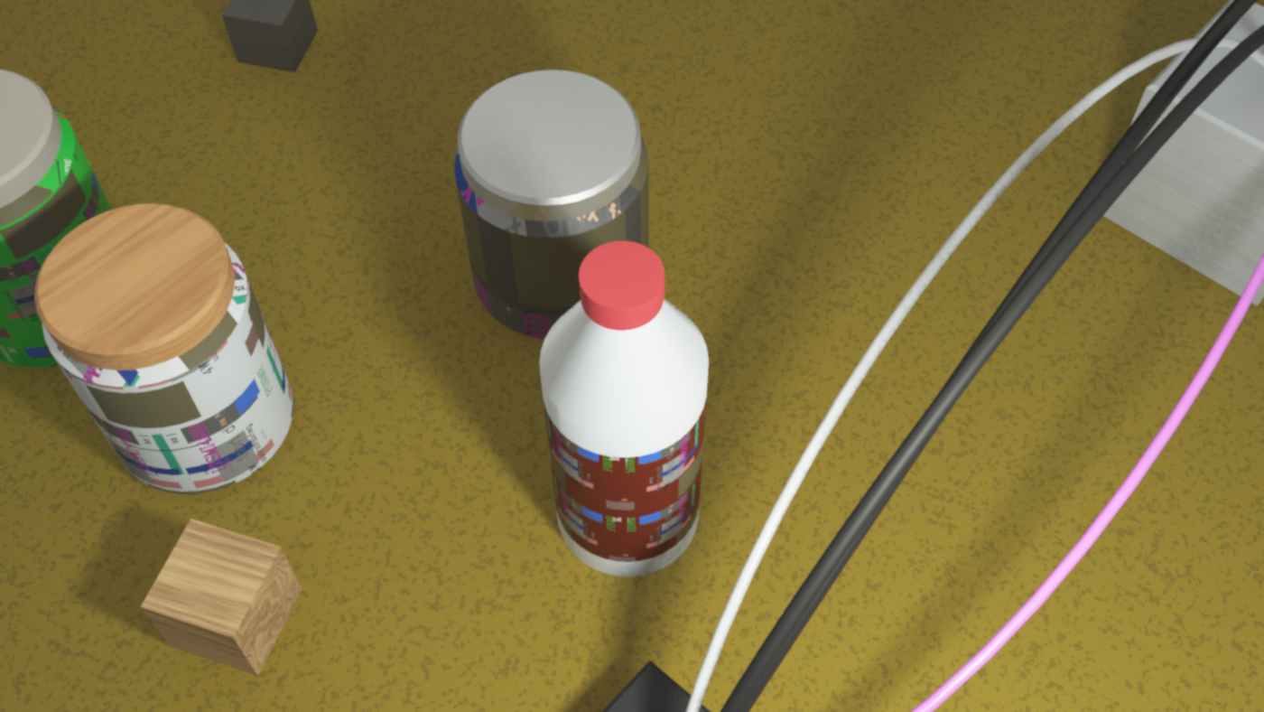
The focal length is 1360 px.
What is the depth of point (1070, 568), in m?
0.487
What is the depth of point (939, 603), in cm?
59.9
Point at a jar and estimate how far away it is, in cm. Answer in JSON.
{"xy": [165, 346], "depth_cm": 54.3}
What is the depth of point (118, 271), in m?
0.559
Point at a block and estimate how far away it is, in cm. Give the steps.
Position in the image: (223, 596)
Endpoints: (164, 565), (282, 625)
Size in the image = √((282 - 164)² + (625 - 565)²) = 132 px
Actual size ≈ 5.7 cm
Distance = focal length × actual size / size in the image = 1360 × 5.7 / 132 = 58.7 cm
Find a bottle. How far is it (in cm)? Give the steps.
Position in the image: (625, 415)
Endpoints: (544, 408), (705, 408)
Size in the image = 705 - 544 = 161 px
Actual size ≈ 6.1 cm
Distance = focal length × actual size / size in the image = 1360 × 6.1 / 161 = 51.5 cm
